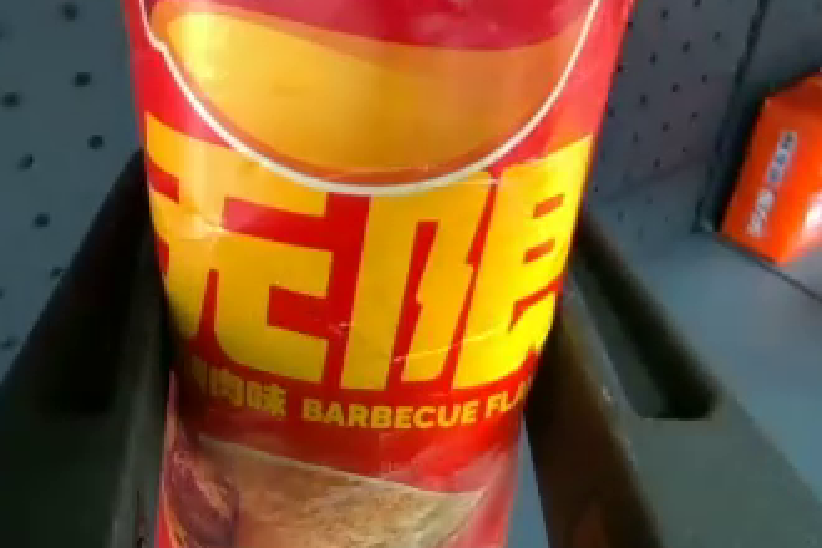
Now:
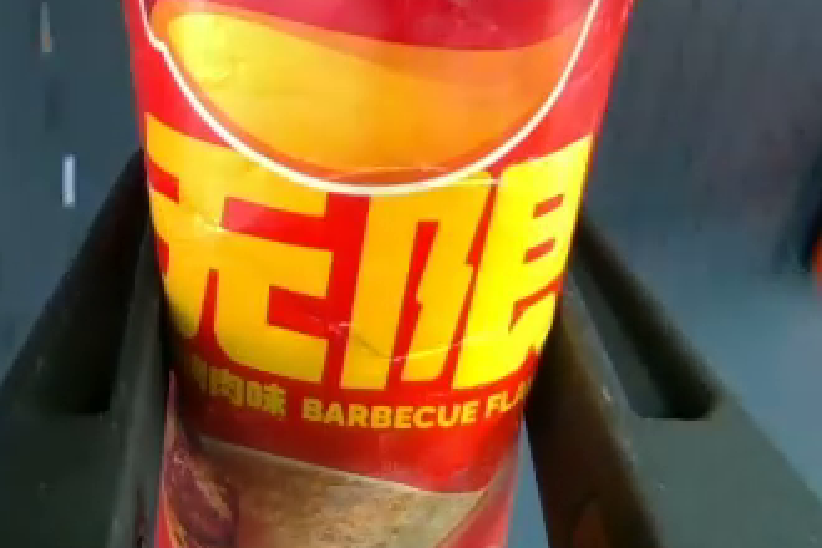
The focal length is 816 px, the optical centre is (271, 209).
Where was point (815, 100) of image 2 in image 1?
[706, 96]
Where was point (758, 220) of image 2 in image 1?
[671, 196]
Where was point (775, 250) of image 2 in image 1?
[690, 217]
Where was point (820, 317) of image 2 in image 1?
[729, 271]
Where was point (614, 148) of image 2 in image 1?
hidden
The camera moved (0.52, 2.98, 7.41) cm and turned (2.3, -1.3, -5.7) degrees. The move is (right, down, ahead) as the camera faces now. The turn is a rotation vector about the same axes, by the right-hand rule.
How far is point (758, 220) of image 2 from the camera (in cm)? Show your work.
Same point in image 1: (671, 196)
Lens distortion: small
Without the rotation = (671, 196) rotated by (-2.3, 1.3, 5.7) degrees = (692, 270)
Disparity in x = 692 - 758 = -66 px
Pixels from centre = 692 - 271 = 421 px
Depth = (focal length × move right - pixels from centre × move ahead) / disparity = (816 × 0.52 - 421 × 7.41) / (-66) = (424.32 - 3119.61) / (-66) = -2695.29 / (-66) = 40.8 cm
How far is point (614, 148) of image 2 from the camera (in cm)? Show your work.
Same point in image 1: hidden, so can't triangulate
Estimated depth ≈ 32.6 cm
